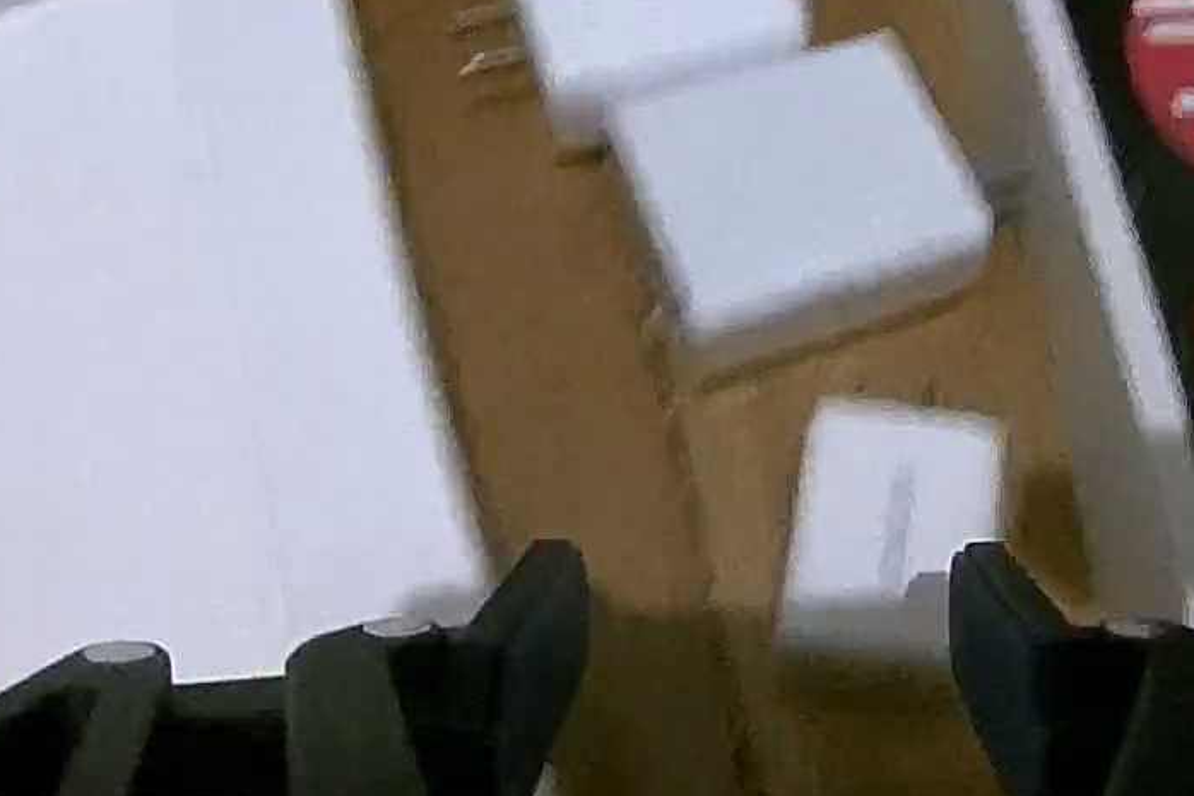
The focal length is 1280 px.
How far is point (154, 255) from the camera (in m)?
0.242
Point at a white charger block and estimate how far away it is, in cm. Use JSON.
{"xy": [806, 199], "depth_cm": 22.9}
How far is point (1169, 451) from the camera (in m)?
0.192
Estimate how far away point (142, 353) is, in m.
0.231
